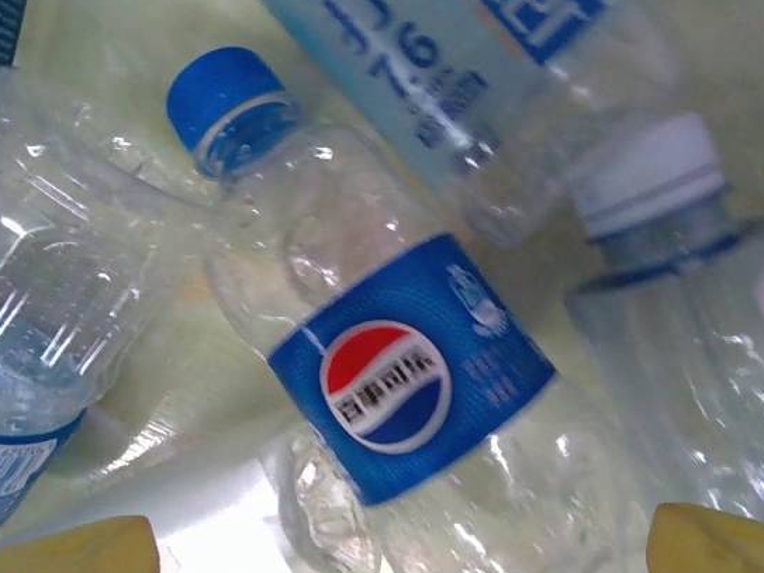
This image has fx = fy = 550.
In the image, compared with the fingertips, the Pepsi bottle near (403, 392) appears higher.
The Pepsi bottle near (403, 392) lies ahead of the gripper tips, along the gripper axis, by 2.5 centimetres.
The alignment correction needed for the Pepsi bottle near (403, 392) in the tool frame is 0.1 centimetres to the right and 1.3 centimetres up.
